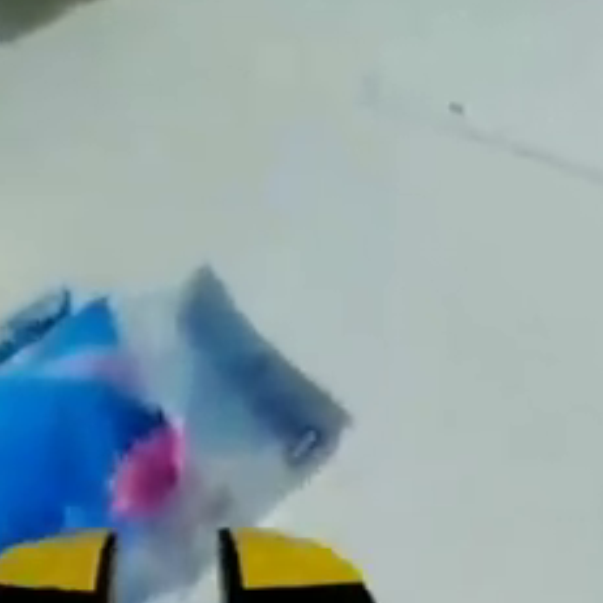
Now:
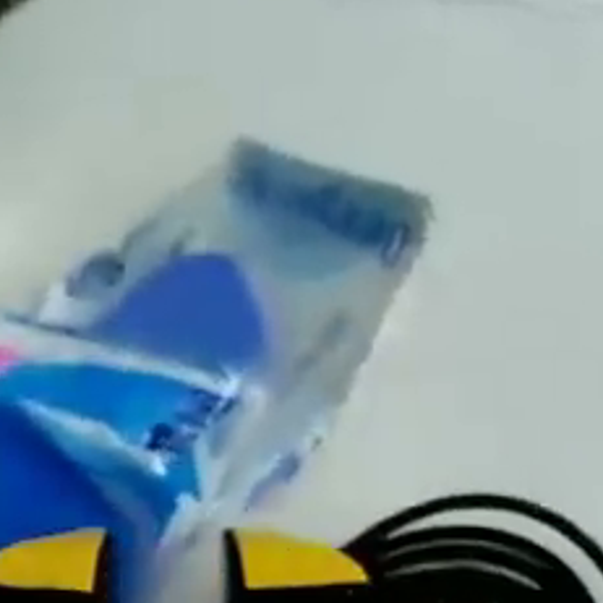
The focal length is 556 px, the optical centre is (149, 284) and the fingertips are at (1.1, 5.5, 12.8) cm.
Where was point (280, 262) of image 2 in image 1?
[193, 417]
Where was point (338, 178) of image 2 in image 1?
[270, 353]
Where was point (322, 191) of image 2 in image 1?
[252, 362]
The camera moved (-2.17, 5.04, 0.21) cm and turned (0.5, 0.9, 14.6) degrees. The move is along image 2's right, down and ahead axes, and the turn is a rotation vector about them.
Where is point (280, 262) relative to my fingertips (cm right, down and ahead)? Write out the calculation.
In image 1: (193, 417)
Lens distortion: small
Without the rotation = (193, 417) rotated by (-0.5, -0.9, -14.6) degrees = (217, 408)
Parallax in y = 408 - 262 = 146 px
Pixels from centre = 408 - 284 = 124 px
Depth = (focal length · move down - pixels from centre · move ahead) / parallax = (556 · 5.04 - 124 · 0.21) / 146 = (2802.24 - 26.04) / 146 = 2776.2 / 146 = 19.0 cm
Right of the camera = (x - centre x) · depth / focal length = (280 - 149) · 19.0 / 556 = 4.5 cm
Down from the camera = (y - centre y) · depth / focal length = (262 - 284) · 19.0 / 556 = -0.8 cm
From the fingertips = (right, down, depth) - fingertips = (4.5, -0.8, 19.0) - (1.1, 5.5, 12.8) = (3.4, -6.3, 6.2) cm
Between the fingers? no
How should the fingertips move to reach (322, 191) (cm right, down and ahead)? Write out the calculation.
In image 1: (252, 362)
Lens distortion: small
Without the rotation = (252, 362) rotated by (-0.5, -0.9, -14.6) degrees = (260, 339)
Parallax in y = 339 - 191 = 148 px
Pixels from centre = 339 - 284 = 55 px
Depth = (focal length · move down - pixels from centre · move ahead) / parallax = (556 · 5.04 - 55 · 0.21) / 148 = (2802.24 - 11.55) / 148 = 2790.69 / 148 = 18.9 cm
Right of the camera ≈ 6.1 cm
Down from the camera ≈ -3.3 cm
From the fingertips = (right, down, depth) - fingertips = (6.1, -3.3, 18.9) - (1.1, 5.5, 12.8) = (5.0, -8.8, 6.1) cm
Between the fingers? no
